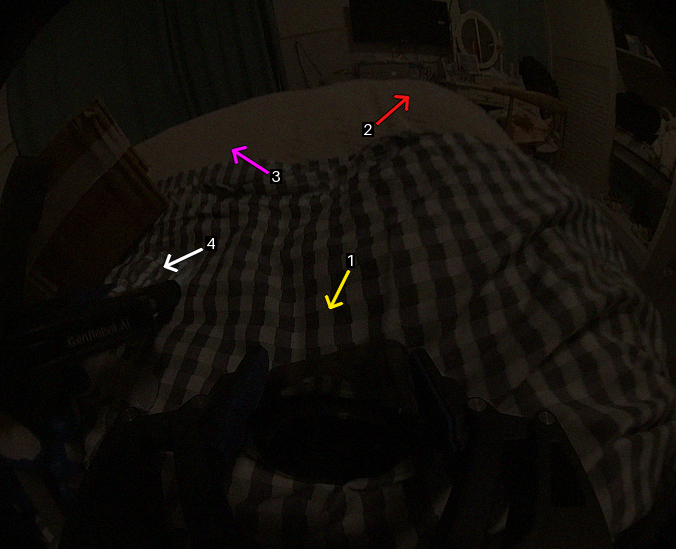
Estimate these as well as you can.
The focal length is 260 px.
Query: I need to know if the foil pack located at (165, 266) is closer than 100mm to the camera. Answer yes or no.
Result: No
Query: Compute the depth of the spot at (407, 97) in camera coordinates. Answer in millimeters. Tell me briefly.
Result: About 239mm from the camera.
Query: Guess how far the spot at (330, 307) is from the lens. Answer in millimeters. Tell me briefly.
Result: Somewhere near 140mm.
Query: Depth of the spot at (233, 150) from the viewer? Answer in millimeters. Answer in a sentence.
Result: It's roughly 256mm from the lens.
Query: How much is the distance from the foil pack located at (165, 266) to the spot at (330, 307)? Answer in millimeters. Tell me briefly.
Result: Just about 138mm.
